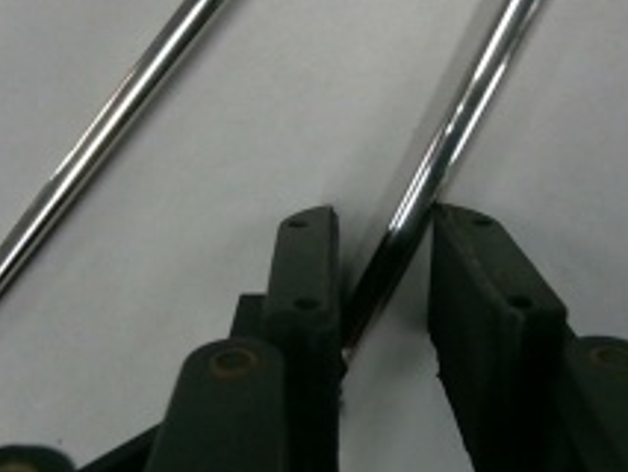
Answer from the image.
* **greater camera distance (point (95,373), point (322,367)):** point (95,373)
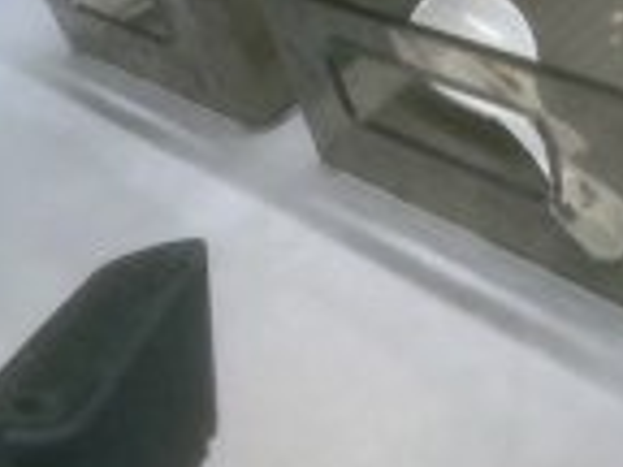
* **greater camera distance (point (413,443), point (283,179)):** point (283,179)
